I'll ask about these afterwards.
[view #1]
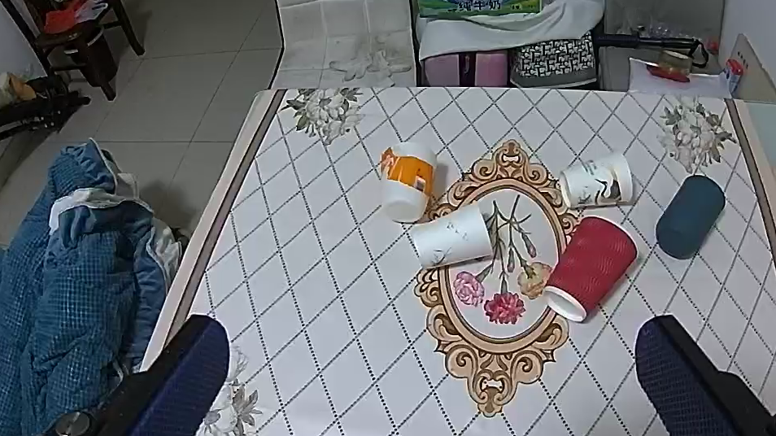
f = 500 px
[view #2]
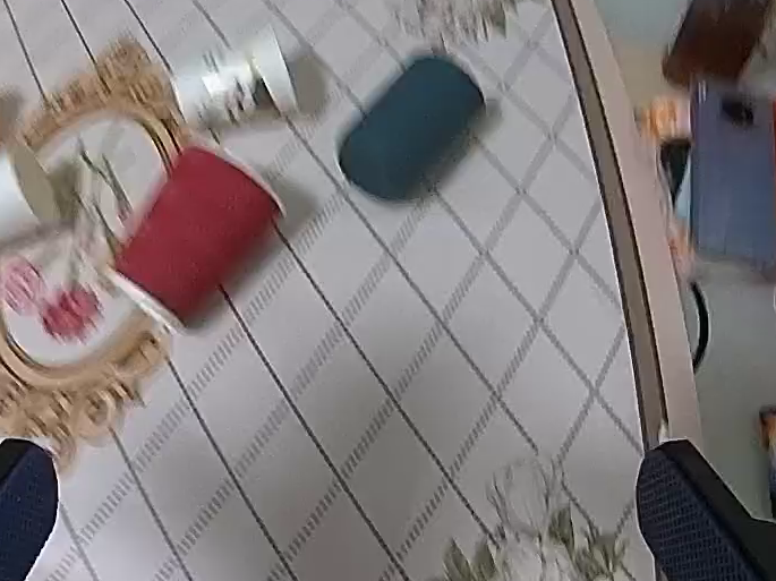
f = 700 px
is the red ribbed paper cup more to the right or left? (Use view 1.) right
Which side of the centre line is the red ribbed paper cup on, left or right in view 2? left
